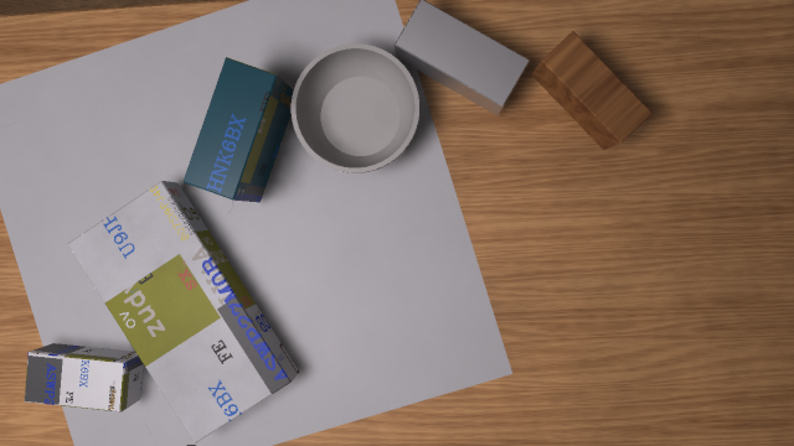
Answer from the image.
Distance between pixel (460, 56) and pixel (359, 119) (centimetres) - 8.2 centimetres
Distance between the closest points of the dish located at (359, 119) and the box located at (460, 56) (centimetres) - 0.6 centimetres
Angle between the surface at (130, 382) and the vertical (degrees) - 0 degrees
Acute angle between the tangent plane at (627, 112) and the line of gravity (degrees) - 90 degrees
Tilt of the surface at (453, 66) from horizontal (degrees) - 0 degrees
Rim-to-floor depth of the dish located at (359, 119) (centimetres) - 3.1 centimetres
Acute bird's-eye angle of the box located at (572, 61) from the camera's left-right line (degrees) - 47 degrees
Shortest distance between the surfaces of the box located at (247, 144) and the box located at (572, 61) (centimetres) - 16.0 centimetres
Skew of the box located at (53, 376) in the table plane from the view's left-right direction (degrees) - 5 degrees
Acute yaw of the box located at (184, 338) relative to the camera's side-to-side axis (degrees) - 57 degrees
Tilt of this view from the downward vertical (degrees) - 3 degrees
